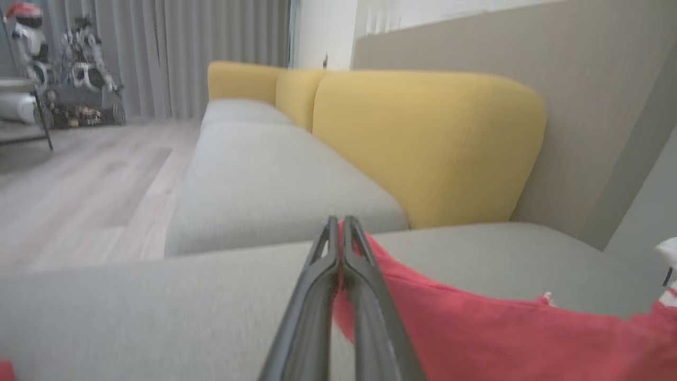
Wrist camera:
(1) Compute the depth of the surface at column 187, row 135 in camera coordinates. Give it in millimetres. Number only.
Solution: 2439
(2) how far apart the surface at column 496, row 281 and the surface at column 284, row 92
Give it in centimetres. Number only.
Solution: 214.6
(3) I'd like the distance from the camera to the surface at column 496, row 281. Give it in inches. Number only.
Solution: 14.4
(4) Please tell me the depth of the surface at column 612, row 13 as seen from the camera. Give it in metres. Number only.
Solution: 0.529
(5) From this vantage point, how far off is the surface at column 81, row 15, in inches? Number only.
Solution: 94.9
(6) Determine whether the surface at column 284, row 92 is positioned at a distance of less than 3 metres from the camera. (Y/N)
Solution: Y
